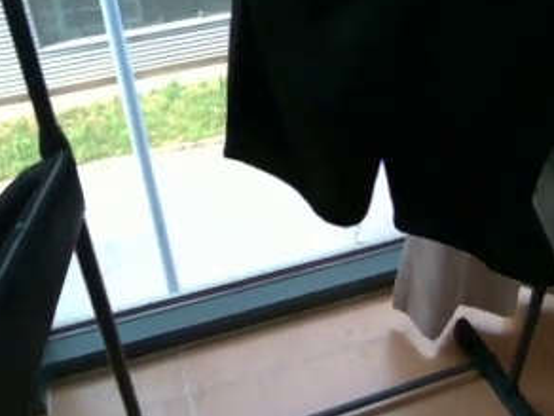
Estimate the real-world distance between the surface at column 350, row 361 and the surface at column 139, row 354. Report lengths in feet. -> 1.6
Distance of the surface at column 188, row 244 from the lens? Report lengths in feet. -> 5.0
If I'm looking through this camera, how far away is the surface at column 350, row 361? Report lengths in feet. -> 4.7
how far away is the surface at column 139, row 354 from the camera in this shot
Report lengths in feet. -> 4.8
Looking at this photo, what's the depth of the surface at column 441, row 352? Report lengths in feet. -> 4.7
